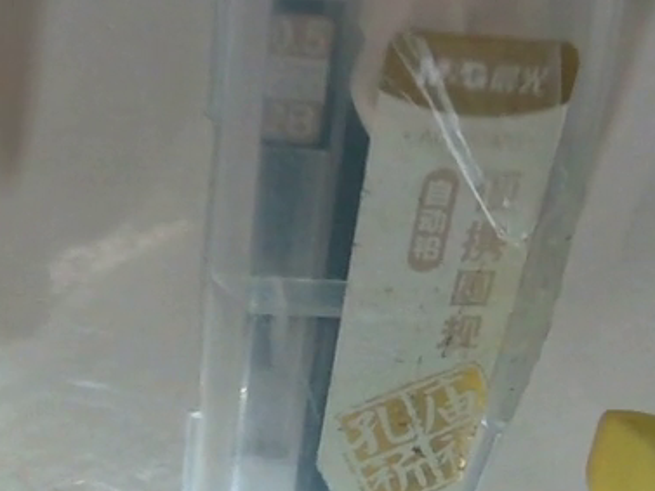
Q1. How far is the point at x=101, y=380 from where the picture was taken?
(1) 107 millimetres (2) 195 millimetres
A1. 1

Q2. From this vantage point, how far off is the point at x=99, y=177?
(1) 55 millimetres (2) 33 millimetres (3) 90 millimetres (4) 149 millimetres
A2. 3

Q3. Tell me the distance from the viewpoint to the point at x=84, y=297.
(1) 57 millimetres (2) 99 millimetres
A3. 2

